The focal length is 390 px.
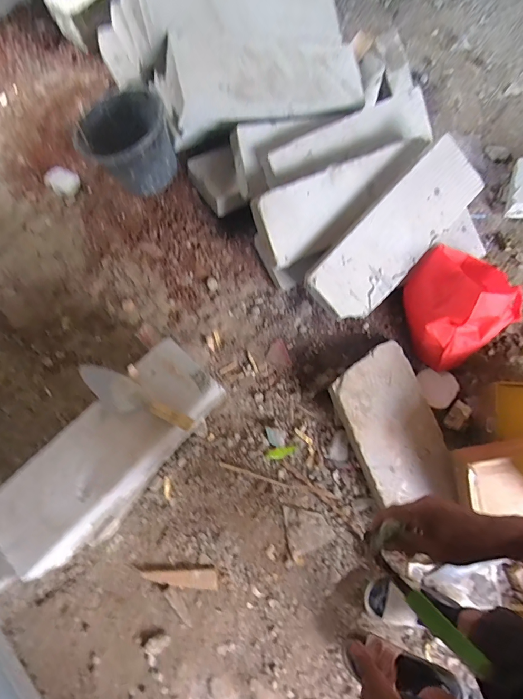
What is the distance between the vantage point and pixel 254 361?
4.017 ft

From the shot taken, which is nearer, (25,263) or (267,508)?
(267,508)

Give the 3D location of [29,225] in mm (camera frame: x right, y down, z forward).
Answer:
(-804, -430, 1333)

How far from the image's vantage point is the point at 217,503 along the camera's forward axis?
110.1 cm

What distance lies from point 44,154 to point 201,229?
2.281ft

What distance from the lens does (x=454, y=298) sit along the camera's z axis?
105.3 centimetres

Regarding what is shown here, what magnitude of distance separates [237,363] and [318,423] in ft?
1.017

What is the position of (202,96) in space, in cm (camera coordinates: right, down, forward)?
(-16.9, -72.2, 109.4)

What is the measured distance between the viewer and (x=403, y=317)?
121.6 cm

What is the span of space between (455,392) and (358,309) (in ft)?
1.343

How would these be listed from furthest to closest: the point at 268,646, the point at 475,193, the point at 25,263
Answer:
the point at 25,263, the point at 475,193, the point at 268,646

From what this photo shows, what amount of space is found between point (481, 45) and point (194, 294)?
1.623m

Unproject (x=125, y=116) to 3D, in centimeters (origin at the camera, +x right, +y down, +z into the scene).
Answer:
(-39.3, -67.4, 111.0)

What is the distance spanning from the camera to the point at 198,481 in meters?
1.116

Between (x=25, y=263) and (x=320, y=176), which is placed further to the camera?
(x=25, y=263)

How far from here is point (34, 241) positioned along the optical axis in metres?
1.324

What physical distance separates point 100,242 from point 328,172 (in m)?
0.761

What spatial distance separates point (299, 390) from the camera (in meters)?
1.199

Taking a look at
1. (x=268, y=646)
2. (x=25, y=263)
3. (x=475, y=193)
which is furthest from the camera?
(x=25, y=263)

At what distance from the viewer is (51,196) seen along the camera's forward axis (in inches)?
54.23

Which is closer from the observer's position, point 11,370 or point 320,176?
point 320,176

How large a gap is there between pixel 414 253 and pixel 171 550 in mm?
1066

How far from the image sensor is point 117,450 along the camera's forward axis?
92.9cm
